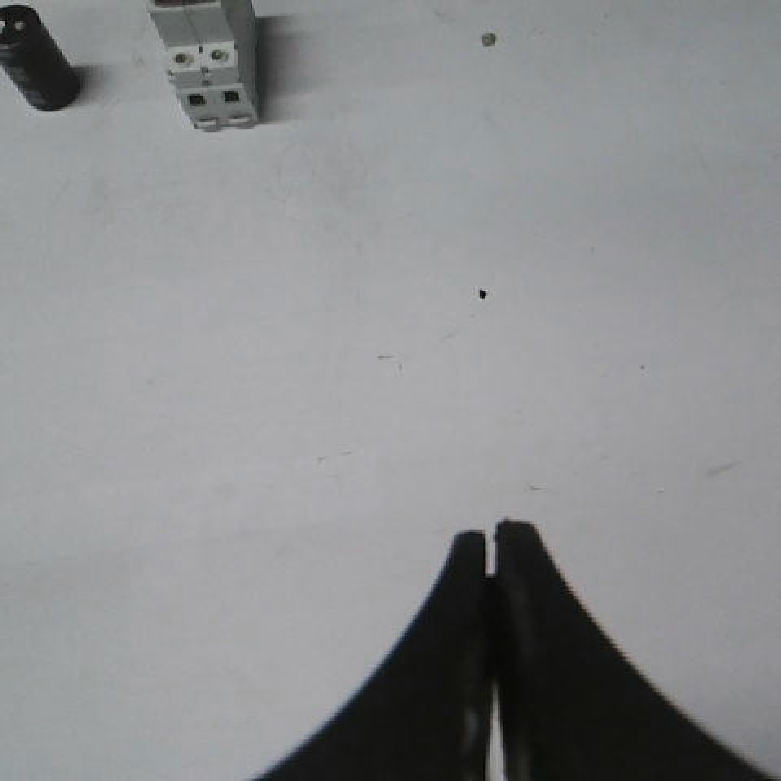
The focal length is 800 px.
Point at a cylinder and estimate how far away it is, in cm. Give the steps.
Pixel: (15, 36)
Edge pixels: (9, 74), (53, 40)
Span in pixels = √((53 - 9)² + (74 - 40)²) = 56 px
Real span ≈ 2.8 cm
Distance from the camera = focal length × real span / span in pixels = 800 × 2.8 / 56 = 40.0 cm
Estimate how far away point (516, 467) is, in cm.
35.8
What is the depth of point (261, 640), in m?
0.328
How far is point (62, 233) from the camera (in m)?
0.411
